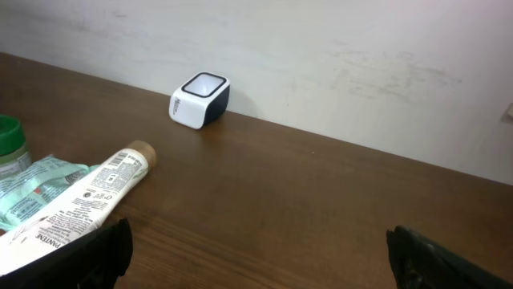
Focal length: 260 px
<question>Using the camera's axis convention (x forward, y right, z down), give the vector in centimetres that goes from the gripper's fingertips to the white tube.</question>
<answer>[17.1, -18.4, 3.8]</answer>
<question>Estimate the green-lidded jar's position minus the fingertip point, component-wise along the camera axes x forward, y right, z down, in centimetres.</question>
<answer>[18.4, -25.9, -2.1]</answer>
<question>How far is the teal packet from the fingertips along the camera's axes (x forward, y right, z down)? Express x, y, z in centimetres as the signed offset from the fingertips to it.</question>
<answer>[17.5, -23.5, 1.3]</answer>
